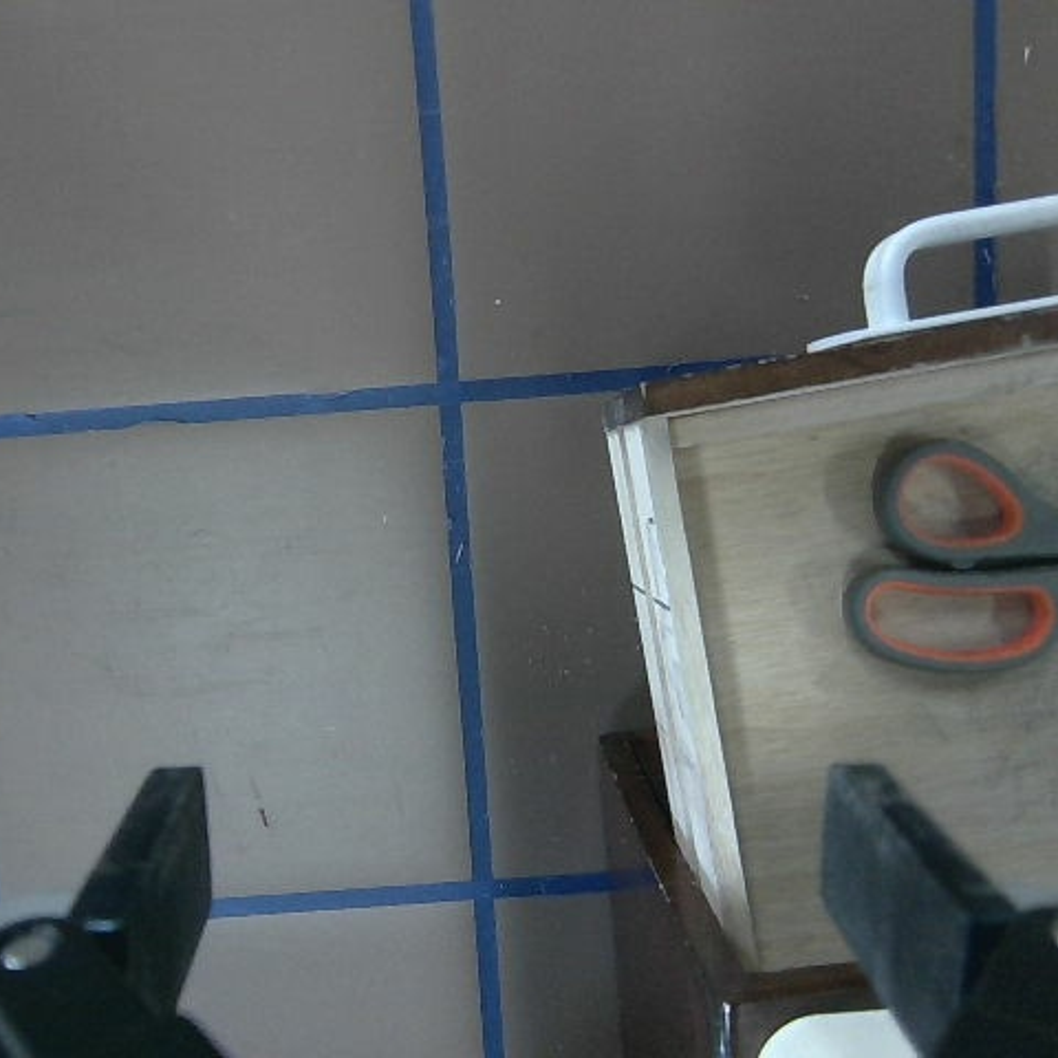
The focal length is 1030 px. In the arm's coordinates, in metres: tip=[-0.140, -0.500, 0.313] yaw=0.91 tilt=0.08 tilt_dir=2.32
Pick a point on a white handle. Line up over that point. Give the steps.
White handle: at (887, 298)
Spot straight below the gripper: (473, 521)
Error right in the picture: about 0.121 m
Error up in the picture: about 0.085 m
Picture right, in the arm's axes = (cos(yaw), sin(yaw)) = (cos(0.91), sin(0.91)) = (0.614, 0.790)
Picture up, in the arm's axes = (-sin(yaw), cos(yaw)) = (-0.790, 0.614)
Move = error right * picture right + error up * picture up = 0.121 * (0.614, 0.790) + 0.085 * (-0.790, 0.614) = (0.007, 0.148) m
New position = tip + move = (-0.140, -0.500) + (0.007, 0.148) = (-0.133, -0.352) m
Length of the move = sqrt(0.007^2 + 0.148^2) = 0.148 m
Lined up already (within 0.02 m)? 0.148 >= 0.02, so no
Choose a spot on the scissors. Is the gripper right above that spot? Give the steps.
Scissors: at (1028, 563)
Spot straight below the gripper: (473, 521)
Error right in the picture: about 0.185 m
Error up in the picture: about 0.000 m
Picture right, in the arm's axes = (cos(yaw), sin(yaw)) = (cos(0.91), sin(0.91)) = (0.614, 0.790)
Picture up, in the arm's axes = (-sin(yaw), cos(yaw)) = (-0.790, 0.614)
Move = error right * picture right + error up * picture up = 0.185 * (0.614, 0.790) + 0.000 * (-0.790, 0.614) = (0.114, 0.146) m
New position = tip + move = (-0.140, -0.500) + (0.114, 0.146) = (-0.026, -0.354) m
Length of the move = sqrt(0.114^2 + 0.146^2) = 0.185 m
Lined up (within 0.02 m)? 0.185 >= 0.02, so no
